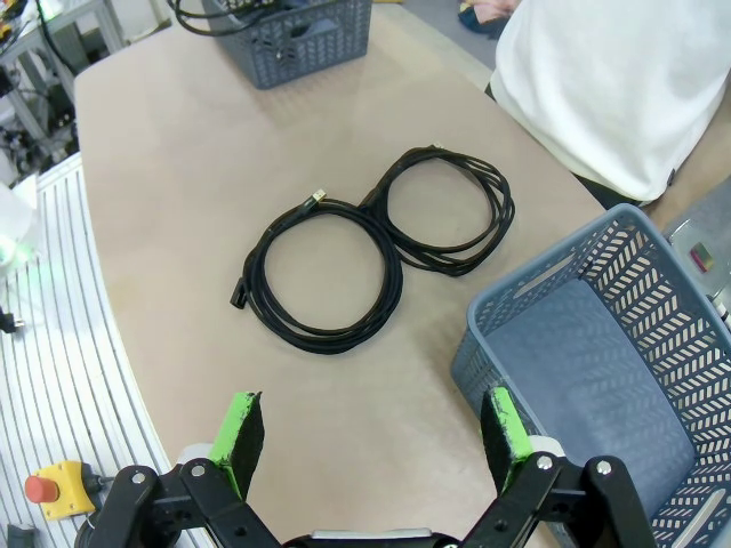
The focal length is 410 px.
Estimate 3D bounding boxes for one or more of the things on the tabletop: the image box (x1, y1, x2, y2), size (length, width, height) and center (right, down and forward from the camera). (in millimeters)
1. coiled black cable: [231, 191, 403, 354], [165, 160, 19], [-41, -2, 429] mm
2. coiled black cable: [361, 146, 515, 276], [174, 150, 25], [95, -82, 470] mm

